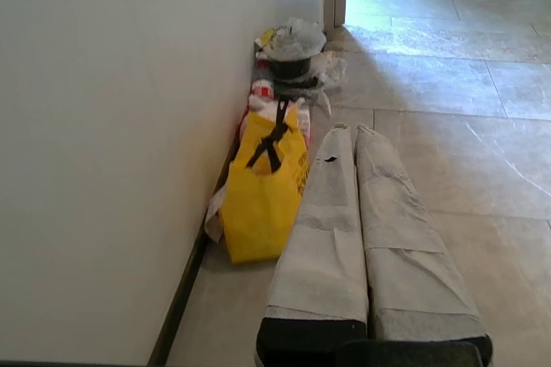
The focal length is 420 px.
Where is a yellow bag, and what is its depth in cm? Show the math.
Pixel: (273, 155)
Opposite edges: (245, 261), (285, 102)
Span in the image = sqrt((285 - 245)^2 + (261 - 102)^2) = 164 px
Real span: about 34.6 cm
Depth = focal length * real span / span in the image = 420 * 34.6 / 164 = 88.6 cm
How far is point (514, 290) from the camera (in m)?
0.86
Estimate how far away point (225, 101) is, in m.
1.04
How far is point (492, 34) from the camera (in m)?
1.77
